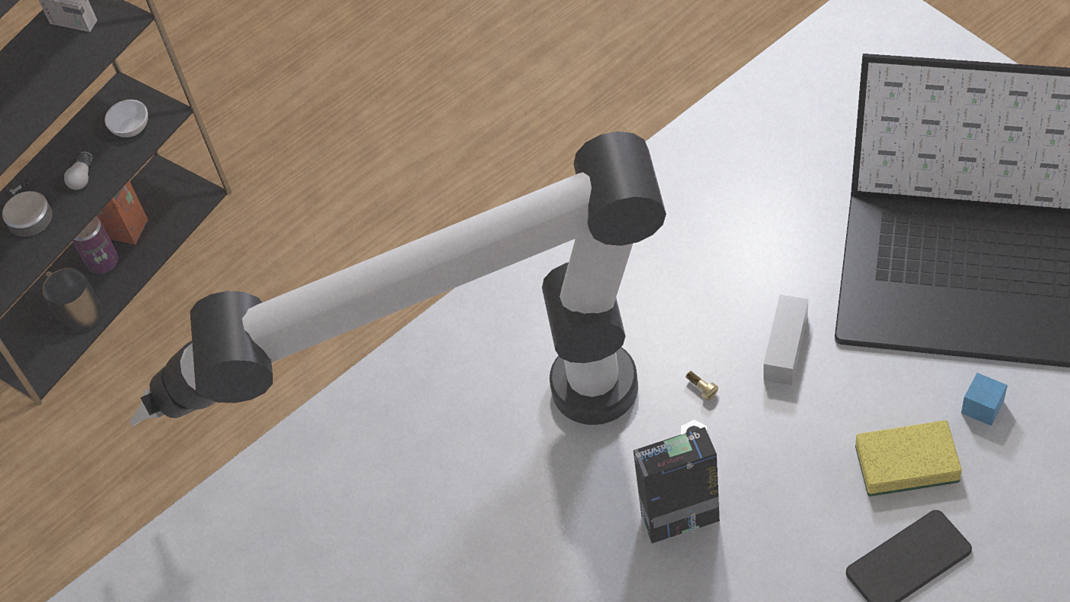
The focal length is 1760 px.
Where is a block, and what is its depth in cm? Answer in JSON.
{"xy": [786, 339], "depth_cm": 223.3}
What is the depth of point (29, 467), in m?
3.283
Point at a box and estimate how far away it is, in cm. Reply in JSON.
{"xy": [678, 484], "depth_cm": 203.7}
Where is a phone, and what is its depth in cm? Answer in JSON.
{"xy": [909, 559], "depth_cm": 208.3}
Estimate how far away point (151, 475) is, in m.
3.246
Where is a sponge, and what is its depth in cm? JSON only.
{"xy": [908, 457], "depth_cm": 213.4}
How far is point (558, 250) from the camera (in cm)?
239.8
